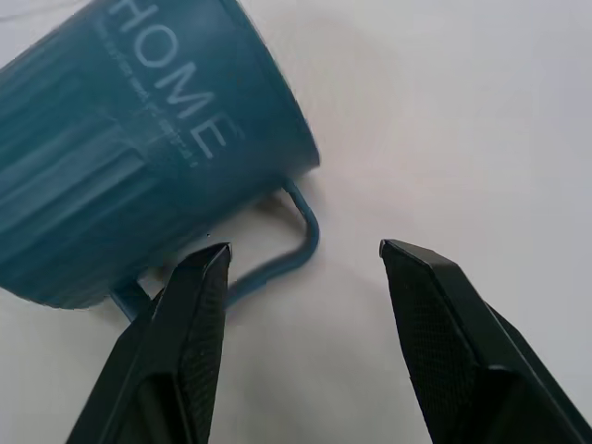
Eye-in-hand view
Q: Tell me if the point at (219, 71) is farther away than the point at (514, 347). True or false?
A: True
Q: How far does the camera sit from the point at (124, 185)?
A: 3.4 inches
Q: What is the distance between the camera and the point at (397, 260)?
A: 3.6 inches
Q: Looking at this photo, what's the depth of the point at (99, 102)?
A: 3.3 inches
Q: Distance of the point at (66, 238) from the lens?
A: 3.5 inches
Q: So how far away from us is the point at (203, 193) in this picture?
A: 3.6 inches
